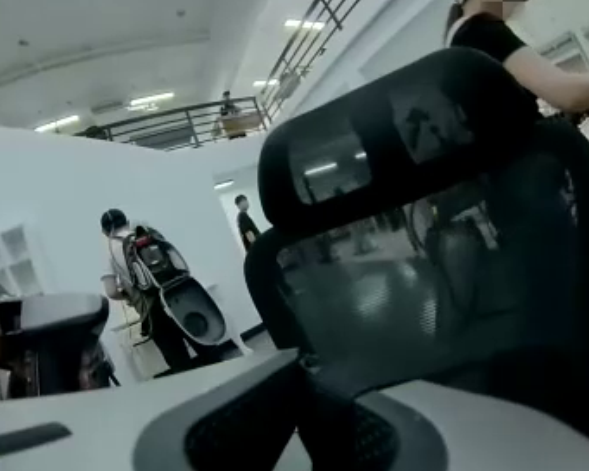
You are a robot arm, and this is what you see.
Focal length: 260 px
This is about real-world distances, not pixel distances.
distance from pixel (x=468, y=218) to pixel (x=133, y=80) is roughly seven hundred sixty-eight centimetres
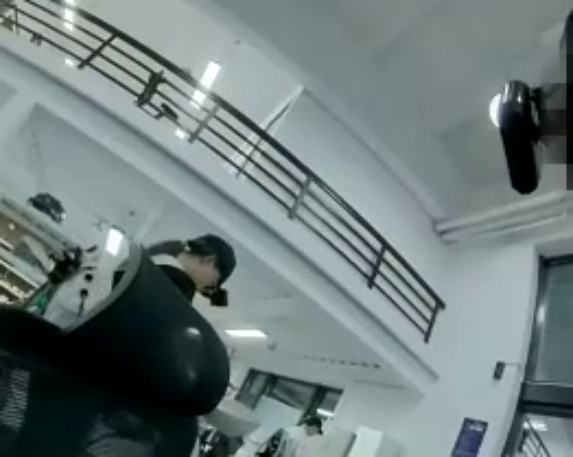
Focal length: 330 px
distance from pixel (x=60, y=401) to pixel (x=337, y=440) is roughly four hundred thirty-four centimetres
